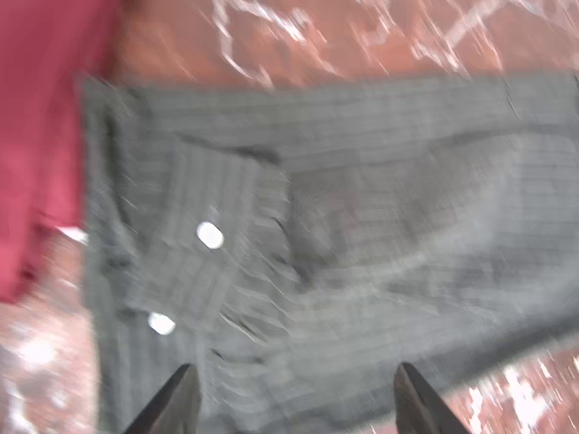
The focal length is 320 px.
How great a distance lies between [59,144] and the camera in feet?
0.57

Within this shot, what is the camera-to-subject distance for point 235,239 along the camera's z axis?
21.5 centimetres

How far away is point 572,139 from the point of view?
320mm

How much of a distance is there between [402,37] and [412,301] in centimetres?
20.5

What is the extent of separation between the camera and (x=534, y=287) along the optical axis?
0.29 m

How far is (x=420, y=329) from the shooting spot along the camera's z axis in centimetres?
26.4

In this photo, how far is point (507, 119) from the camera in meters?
0.29

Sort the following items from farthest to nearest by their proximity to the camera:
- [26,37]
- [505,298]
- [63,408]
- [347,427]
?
1. [505,298]
2. [347,427]
3. [63,408]
4. [26,37]

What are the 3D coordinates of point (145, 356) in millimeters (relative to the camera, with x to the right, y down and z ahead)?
(-88, 79, 204)

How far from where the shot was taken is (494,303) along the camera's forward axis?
0.920ft

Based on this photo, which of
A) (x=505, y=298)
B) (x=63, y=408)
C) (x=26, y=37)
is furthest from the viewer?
(x=505, y=298)

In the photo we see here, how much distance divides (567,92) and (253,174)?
33.7cm

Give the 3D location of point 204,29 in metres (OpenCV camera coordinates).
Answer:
(-0.058, -0.121, 0.217)

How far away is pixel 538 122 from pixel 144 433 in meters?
0.38

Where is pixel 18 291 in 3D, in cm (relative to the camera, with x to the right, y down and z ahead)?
(-15.0, 3.8, 18.5)

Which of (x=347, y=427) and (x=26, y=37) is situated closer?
(x=26, y=37)

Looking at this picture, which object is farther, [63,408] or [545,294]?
[545,294]

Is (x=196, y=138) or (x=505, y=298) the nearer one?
(x=196, y=138)

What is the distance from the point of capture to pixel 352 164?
24.6 centimetres

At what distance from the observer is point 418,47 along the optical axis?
265 millimetres

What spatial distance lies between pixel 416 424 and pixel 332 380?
187mm

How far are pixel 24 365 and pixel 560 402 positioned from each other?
18.22 inches

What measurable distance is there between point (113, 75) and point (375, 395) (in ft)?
0.93
